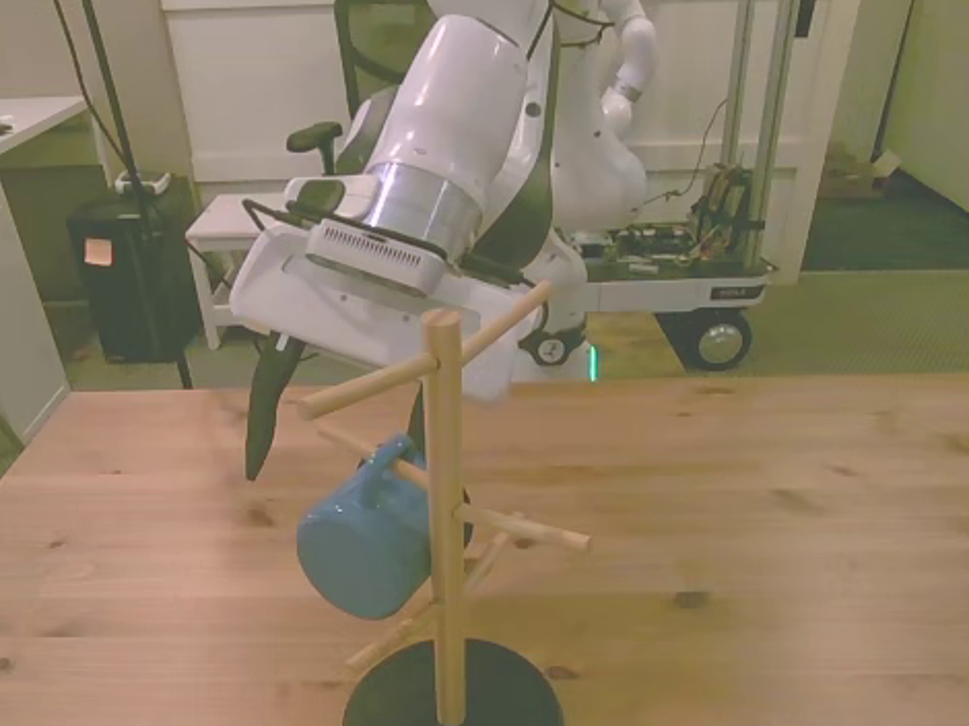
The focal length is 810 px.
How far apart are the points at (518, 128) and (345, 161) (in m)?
0.167
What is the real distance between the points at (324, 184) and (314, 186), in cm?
0.7
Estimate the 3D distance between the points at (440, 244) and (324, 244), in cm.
8.0
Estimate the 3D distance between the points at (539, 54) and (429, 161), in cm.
24.3
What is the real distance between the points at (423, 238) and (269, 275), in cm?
11.1
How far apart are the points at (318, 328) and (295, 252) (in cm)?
5.9
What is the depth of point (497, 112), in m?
0.552
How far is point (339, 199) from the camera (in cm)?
54.2
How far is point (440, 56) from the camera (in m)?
0.546
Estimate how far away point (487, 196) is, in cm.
63.6
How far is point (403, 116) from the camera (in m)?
0.548
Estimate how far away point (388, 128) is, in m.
0.561
